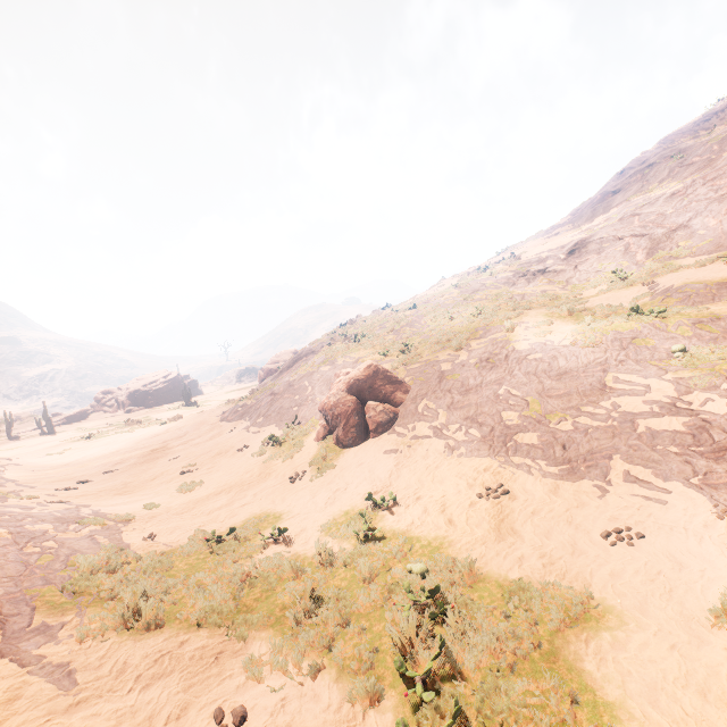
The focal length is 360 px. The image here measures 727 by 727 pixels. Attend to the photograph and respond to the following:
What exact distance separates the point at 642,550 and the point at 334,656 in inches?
215

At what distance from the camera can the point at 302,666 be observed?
17.3 feet

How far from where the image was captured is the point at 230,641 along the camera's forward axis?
5801mm

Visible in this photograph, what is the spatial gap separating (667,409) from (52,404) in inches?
3634

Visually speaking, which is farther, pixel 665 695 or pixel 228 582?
pixel 228 582

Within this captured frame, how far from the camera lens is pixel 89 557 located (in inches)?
281

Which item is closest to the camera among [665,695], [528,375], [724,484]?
[665,695]

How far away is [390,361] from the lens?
18.7m

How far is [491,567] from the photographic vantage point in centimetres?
671

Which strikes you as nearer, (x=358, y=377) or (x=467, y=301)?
(x=358, y=377)

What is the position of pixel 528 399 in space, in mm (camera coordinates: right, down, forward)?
(5140, 1113, 11305)

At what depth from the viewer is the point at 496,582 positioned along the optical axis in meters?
6.32

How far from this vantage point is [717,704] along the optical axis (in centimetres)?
395

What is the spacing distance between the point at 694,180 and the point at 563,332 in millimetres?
16350

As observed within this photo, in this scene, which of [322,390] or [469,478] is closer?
[469,478]

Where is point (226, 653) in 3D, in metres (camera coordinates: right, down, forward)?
(-2.09, 4.43, 5.55)

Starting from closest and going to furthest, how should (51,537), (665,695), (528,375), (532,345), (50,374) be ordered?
(665,695) → (51,537) → (528,375) → (532,345) → (50,374)

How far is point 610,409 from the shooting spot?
9.49 metres

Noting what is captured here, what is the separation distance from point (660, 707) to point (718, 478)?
476cm

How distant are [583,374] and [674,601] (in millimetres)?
6849

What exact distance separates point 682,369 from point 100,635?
44.6 feet

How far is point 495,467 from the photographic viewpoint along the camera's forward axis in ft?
32.1

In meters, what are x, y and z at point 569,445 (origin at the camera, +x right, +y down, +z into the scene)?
(5.25, 2.10, 9.25)
